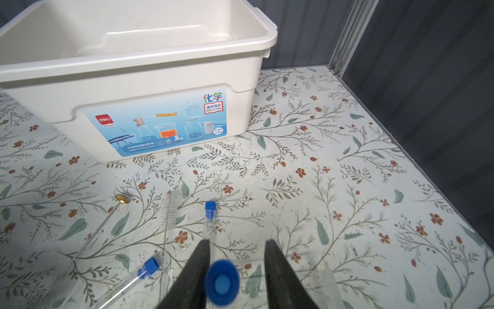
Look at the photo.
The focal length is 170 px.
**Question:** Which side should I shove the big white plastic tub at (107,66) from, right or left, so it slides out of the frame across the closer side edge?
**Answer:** right

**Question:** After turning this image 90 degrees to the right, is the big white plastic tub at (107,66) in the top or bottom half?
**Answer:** top

